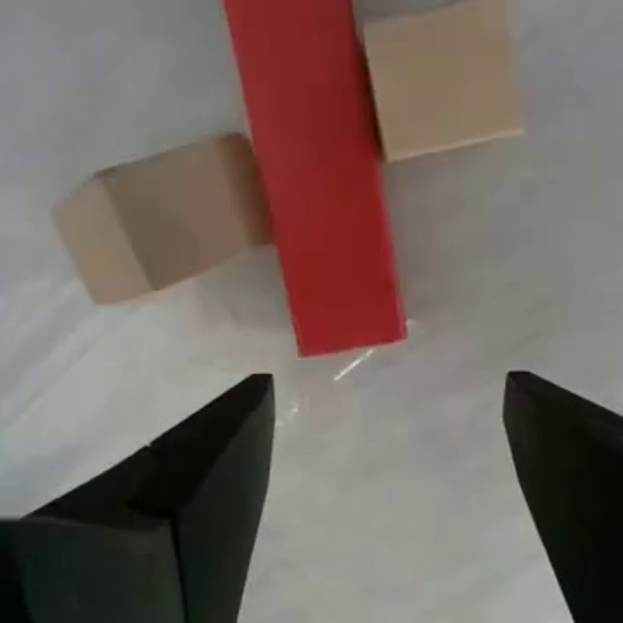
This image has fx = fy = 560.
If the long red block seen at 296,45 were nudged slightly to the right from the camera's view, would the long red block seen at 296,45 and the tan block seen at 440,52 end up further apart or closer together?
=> closer together
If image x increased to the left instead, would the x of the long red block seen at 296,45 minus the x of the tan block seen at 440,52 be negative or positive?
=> positive
